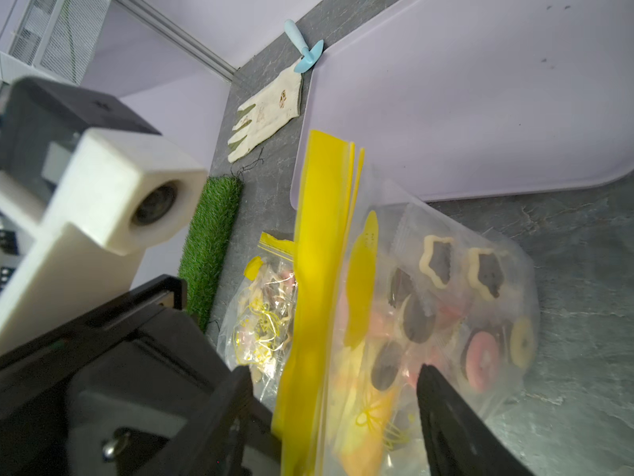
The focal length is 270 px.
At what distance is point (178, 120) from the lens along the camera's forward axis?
0.738 m

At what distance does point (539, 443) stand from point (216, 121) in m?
0.894

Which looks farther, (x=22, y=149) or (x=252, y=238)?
(x=252, y=238)

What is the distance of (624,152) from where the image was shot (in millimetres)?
174

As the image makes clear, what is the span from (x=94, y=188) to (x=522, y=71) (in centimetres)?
32.2

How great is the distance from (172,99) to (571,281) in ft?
2.873

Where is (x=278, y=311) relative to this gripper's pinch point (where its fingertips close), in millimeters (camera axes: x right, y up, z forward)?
(-55, -42, 260)

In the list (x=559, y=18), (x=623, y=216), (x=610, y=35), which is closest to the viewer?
(x=623, y=216)

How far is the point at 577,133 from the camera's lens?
0.195 metres

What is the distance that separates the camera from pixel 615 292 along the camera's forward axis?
0.166 m

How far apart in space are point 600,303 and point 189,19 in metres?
0.914

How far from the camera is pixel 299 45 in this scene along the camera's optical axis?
20.01 inches

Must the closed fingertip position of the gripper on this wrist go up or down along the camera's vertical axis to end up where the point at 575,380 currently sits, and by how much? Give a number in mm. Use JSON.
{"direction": "down", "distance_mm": 42}

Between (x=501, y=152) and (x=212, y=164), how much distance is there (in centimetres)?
69.0

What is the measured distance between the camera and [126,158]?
0.068m

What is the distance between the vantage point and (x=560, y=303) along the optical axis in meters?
0.185

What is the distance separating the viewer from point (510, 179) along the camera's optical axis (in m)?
0.221

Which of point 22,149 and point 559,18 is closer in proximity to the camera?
point 22,149

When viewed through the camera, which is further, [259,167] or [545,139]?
[259,167]

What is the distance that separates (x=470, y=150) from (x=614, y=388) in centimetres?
19.5

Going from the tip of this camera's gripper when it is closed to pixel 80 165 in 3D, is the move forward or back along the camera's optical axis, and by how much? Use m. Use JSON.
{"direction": "back", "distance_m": 0.022}

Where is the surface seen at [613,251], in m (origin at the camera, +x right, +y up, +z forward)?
(0.203, -0.009, 0.171)

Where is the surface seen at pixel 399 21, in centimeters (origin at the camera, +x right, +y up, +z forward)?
(11.4, 27.8, 35.4)

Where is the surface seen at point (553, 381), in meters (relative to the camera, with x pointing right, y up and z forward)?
(0.167, -0.094, 0.180)

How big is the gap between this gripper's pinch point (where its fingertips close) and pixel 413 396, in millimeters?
62

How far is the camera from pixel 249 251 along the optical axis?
505 millimetres

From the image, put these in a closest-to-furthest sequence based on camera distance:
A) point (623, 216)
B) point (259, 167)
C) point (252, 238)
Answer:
point (623, 216) < point (252, 238) < point (259, 167)
